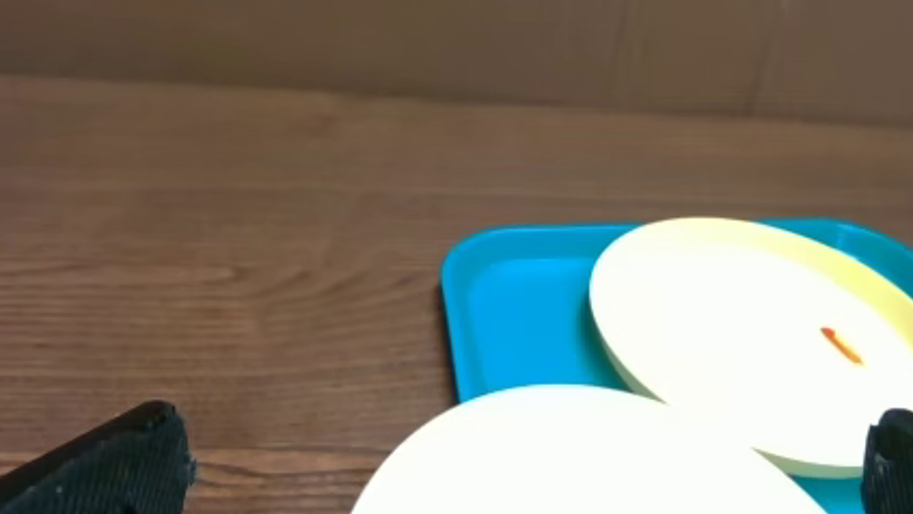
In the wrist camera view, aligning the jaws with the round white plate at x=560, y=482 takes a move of 0.5 in right and 5.7 in down.
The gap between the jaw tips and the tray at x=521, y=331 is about 10.4 in.
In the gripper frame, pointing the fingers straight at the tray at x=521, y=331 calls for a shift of 0.1 in left and 5.9 in down.
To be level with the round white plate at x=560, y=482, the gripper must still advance 4.7 in.
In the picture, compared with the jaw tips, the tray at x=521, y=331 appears higher.
